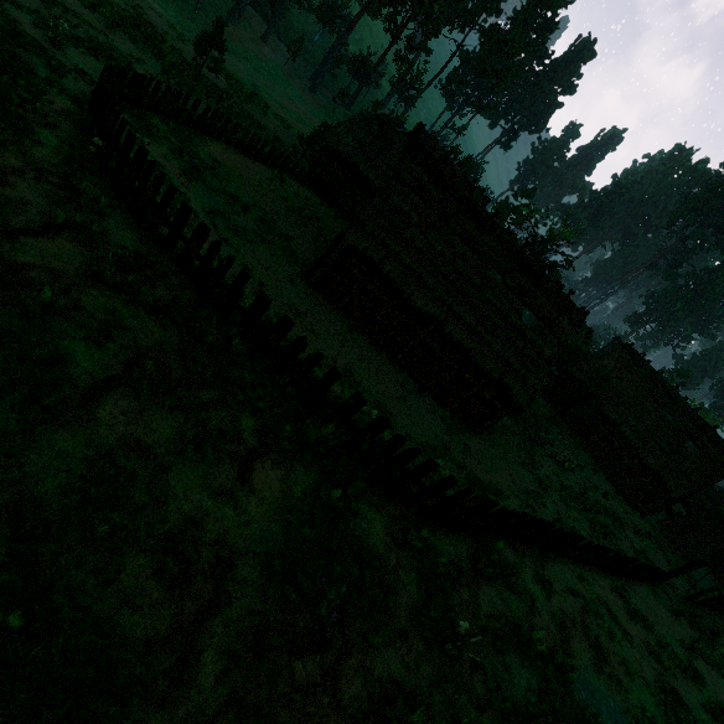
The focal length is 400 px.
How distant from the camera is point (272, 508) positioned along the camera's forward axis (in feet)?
18.5

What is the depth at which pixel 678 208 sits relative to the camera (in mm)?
68734

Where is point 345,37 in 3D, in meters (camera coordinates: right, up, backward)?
(-2.09, 38.97, -48.80)

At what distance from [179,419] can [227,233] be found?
13662 millimetres

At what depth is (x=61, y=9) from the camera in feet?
57.0

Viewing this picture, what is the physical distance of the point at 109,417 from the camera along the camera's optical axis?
4.80 meters

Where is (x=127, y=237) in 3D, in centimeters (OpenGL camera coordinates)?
(-454, 238, -771)

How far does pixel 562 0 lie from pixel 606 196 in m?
32.5

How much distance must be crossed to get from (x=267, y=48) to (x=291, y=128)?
20419 mm

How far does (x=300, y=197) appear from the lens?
24.2 meters

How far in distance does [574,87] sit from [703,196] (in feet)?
94.7

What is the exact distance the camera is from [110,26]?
20.2 m

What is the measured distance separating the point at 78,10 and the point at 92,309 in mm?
22404

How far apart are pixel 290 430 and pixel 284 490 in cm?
101

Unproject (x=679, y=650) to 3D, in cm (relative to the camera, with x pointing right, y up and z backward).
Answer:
(1263, -1150, -1553)

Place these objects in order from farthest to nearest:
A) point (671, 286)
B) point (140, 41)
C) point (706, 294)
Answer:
point (671, 286) → point (706, 294) → point (140, 41)

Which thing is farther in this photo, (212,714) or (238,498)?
(238,498)

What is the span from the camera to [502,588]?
32.2 feet

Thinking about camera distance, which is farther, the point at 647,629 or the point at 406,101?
the point at 406,101

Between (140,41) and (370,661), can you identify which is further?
(140,41)

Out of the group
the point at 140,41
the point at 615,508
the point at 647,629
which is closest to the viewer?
the point at 647,629

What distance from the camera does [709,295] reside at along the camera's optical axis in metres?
69.8

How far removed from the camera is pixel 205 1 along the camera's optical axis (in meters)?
37.1
